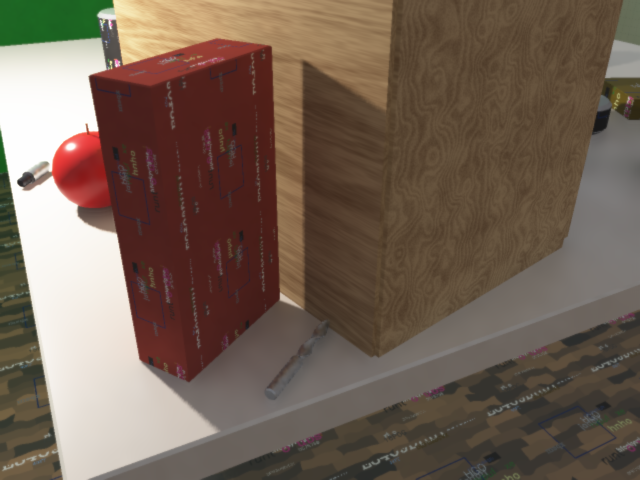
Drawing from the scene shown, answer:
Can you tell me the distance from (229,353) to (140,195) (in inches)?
4.92

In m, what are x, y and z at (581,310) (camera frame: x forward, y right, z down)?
(0.439, 0.187, 0.050)

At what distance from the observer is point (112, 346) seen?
0.391 m

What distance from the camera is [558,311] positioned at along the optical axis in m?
0.428

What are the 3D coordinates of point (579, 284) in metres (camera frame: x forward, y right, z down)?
(0.456, 0.193, 0.033)

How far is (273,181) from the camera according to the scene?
388mm

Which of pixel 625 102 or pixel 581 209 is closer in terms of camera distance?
pixel 581 209

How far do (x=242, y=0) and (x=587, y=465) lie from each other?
144.7 cm

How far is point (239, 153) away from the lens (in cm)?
34.8

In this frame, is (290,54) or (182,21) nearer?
(290,54)

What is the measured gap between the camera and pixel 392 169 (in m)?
0.321

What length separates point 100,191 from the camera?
0.529 metres

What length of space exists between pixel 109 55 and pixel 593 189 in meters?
0.630

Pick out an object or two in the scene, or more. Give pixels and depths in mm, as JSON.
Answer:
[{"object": "plug", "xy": [33, 173], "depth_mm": 601}]

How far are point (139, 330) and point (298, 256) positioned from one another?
112 mm

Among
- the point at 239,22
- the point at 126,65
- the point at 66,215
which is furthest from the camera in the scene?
the point at 66,215

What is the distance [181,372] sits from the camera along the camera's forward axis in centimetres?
36.1

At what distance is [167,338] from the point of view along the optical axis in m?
0.354
